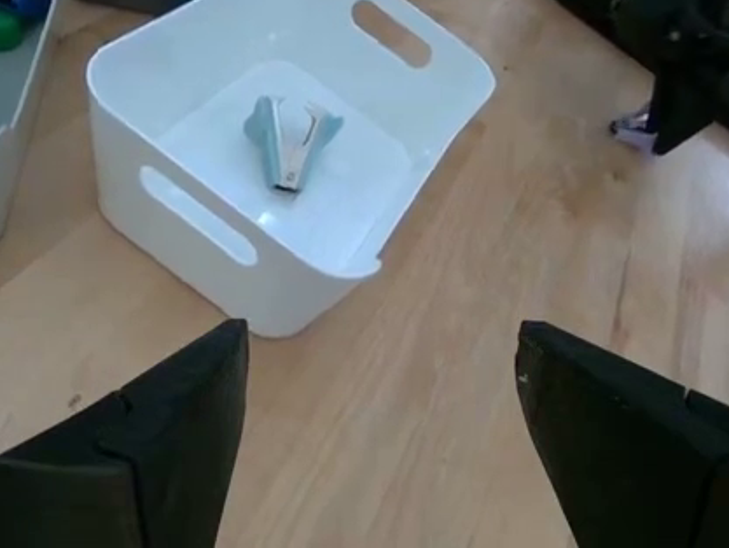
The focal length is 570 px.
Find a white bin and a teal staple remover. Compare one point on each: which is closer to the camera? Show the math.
White bin: pixel (273, 251), depth ≈ 20.9 cm
Teal staple remover: pixel (289, 146), depth ≈ 31.3 cm
Depths: 20.9 < 31.3
Closer: white bin
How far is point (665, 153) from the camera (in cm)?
49.8
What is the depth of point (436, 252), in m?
0.34
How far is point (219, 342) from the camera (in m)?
0.09
